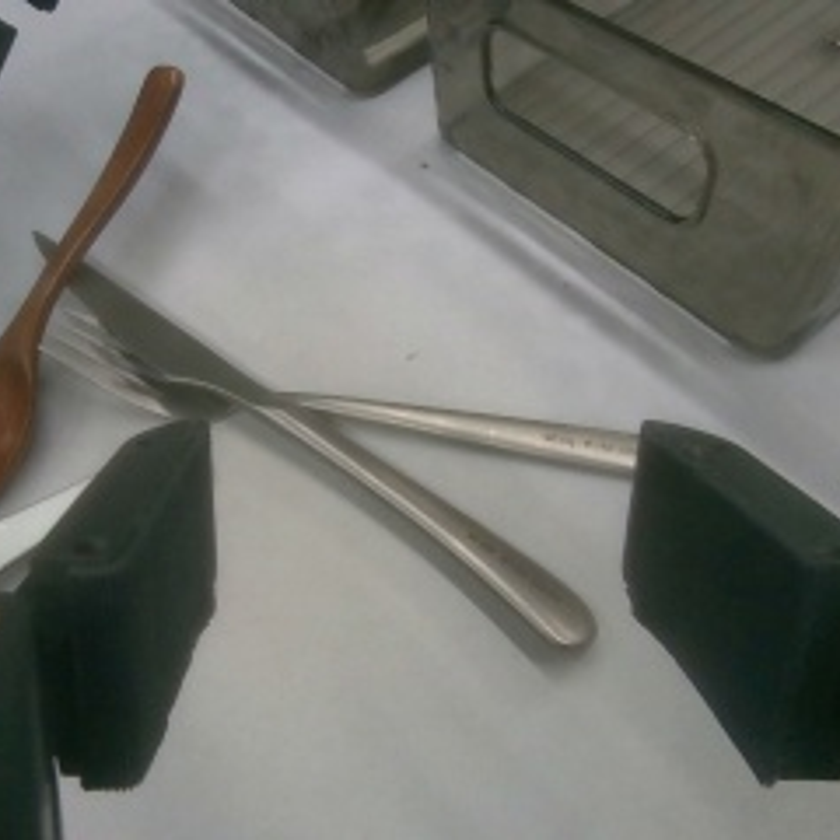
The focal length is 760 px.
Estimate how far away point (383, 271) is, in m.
0.26
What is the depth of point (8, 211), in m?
0.31
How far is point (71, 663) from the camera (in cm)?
6.8
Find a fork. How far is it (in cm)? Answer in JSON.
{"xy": [586, 446], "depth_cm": 21.1}
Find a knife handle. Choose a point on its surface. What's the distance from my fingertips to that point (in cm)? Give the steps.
Where the fingertips would meet: at (413, 465), depth ≈ 11.2 cm
Knife handle: at (530, 589), depth ≈ 18.9 cm
Ahead = object depth − fingertip depth = 18.9 − 11.2 = 7.7 cm
Right of the fingertips ≈ 3.5 cm
Down from the fingertips ≈ 3.5 cm
Total distance = √(ahead² + right² + down²) = √(7.7² + 3.5² + 3.5²) = 9.2 cm
